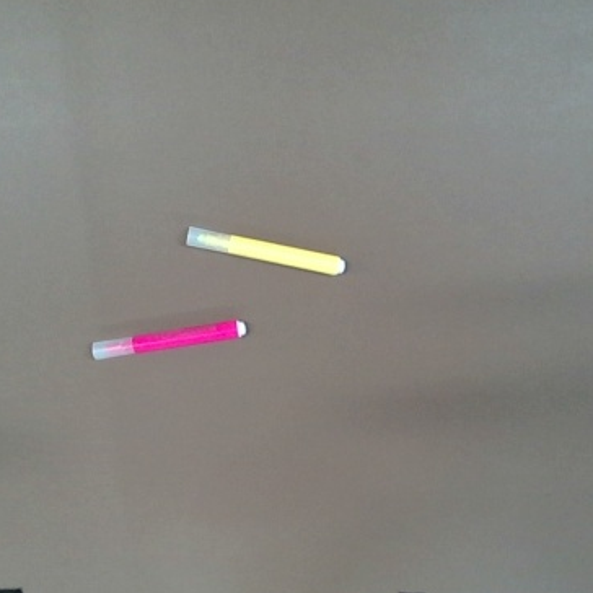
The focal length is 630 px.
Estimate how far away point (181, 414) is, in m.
0.575
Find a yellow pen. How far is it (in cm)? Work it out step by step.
Pixel: (202, 238)
Edge pixels: (188, 236), (345, 267)
Size in the image = √((345 − 188)² + (267 − 236)²) = 160 px
True size ≈ 13.3 cm
Depth = focal length × true size / size in the image = 630 × 13.3 / 160 = 52.4 cm
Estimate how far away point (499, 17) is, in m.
0.476
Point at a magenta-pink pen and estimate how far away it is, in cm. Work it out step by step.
Pixel: (220, 331)
Edge pixels: (91, 350), (246, 327)
Size in the image = √((246 − 91)² + (350 − 327)²) = 157 px
True size ≈ 13.7 cm
Depth = focal length × true size / size in the image = 630 × 13.7 / 157 = 55.0 cm
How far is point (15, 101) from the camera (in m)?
0.488
